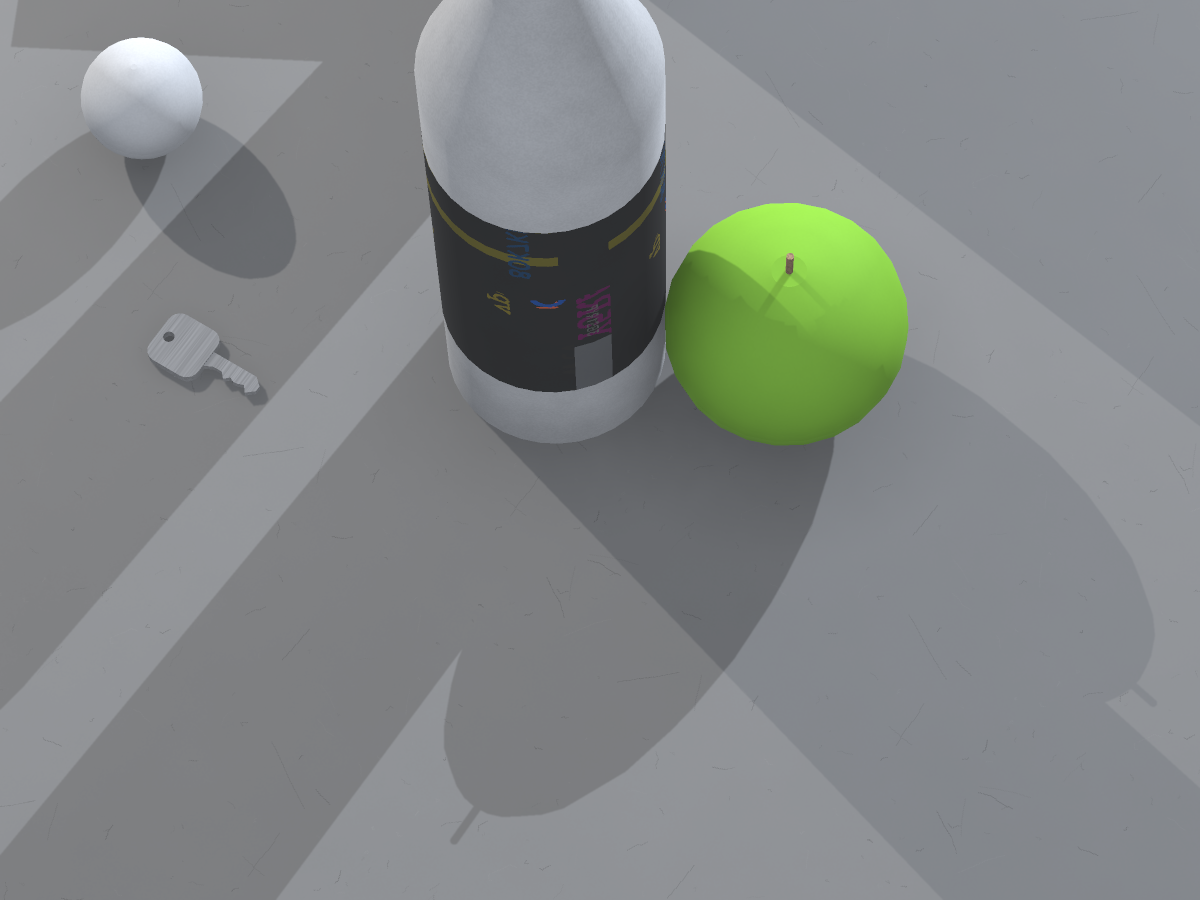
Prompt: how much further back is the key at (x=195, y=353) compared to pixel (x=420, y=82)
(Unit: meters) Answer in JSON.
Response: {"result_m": 0.17}

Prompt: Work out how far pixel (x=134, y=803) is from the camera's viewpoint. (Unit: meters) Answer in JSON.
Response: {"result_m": 1.22}

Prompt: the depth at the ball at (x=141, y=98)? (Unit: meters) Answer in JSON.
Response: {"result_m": 1.29}

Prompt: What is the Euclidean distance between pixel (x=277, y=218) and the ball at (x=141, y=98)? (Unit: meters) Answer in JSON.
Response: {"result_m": 0.07}

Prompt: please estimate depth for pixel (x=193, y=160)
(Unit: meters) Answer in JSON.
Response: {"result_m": 1.33}

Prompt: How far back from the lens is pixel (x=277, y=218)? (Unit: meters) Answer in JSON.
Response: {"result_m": 1.31}

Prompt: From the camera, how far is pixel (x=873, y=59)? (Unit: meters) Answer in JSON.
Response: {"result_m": 1.34}

